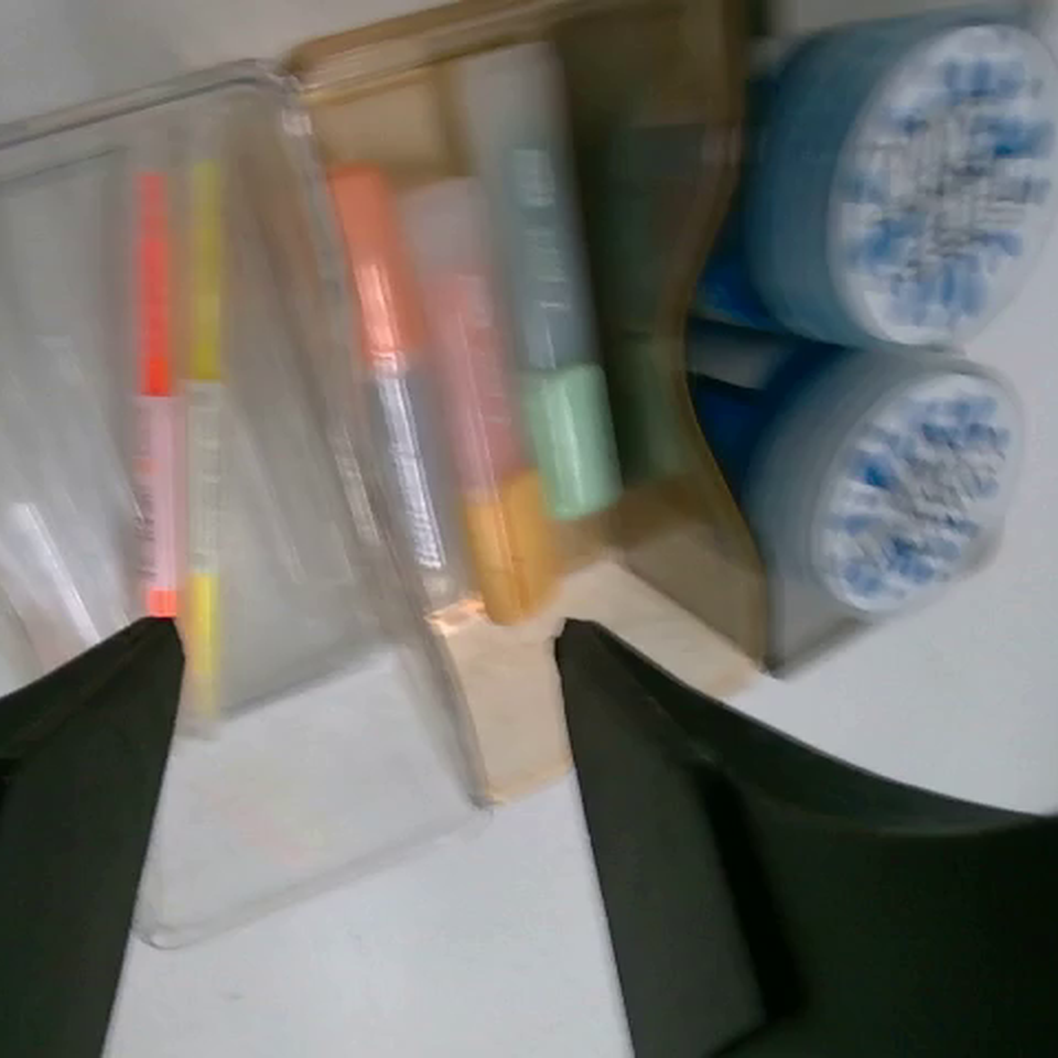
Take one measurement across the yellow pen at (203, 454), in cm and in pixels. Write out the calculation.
True span ≈ 14.1 cm
Edge pixels: (202, 719), (206, 162)
Span in the image = √((206 − 202)² + (719 − 162)²) = 557 px
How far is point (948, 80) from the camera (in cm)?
15.6
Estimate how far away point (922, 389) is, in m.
0.184
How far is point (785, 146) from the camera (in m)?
0.165
